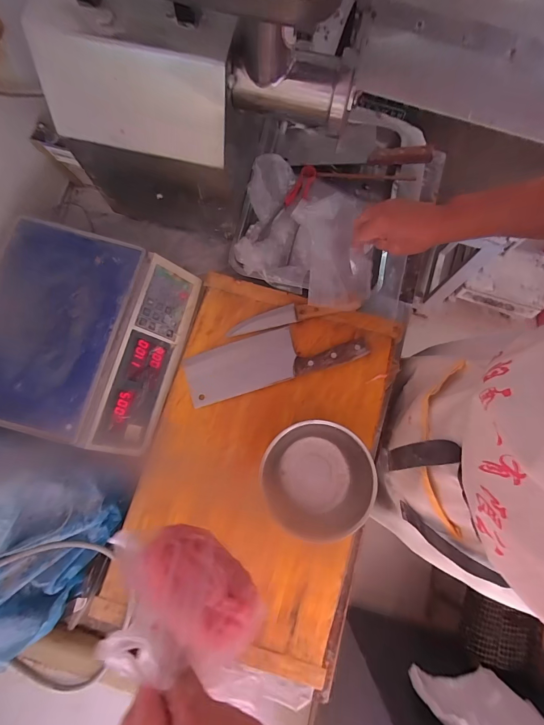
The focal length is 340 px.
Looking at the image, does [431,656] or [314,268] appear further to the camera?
[431,656]

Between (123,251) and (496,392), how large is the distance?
0.544 m

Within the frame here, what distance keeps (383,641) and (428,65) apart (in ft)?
4.951

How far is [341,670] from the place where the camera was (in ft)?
2.976

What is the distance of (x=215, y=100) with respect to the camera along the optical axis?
1.388 feet

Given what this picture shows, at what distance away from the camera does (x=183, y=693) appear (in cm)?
24.2

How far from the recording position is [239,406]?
1.884 feet

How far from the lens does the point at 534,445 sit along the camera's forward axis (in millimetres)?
237

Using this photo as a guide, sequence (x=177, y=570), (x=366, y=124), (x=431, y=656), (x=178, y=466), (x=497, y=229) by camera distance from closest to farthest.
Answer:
(x=177, y=570) < (x=497, y=229) < (x=178, y=466) < (x=366, y=124) < (x=431, y=656)

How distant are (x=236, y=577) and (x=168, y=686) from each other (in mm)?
119

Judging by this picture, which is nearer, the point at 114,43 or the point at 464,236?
the point at 114,43

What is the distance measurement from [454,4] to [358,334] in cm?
85.0

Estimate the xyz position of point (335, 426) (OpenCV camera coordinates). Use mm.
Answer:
(94, 95, 499)

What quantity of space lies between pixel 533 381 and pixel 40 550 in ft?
2.014

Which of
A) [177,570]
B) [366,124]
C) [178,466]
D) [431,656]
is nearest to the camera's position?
[177,570]

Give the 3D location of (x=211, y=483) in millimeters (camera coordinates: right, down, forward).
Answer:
(-101, 201, 558)

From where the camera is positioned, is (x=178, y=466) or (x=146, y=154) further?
(x=178, y=466)

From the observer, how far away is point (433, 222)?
0.464m

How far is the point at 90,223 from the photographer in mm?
664

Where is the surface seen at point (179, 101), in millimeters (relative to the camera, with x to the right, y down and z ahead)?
(-117, -331, 426)

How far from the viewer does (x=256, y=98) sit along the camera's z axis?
444mm

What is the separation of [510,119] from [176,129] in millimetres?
764

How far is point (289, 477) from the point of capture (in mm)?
550
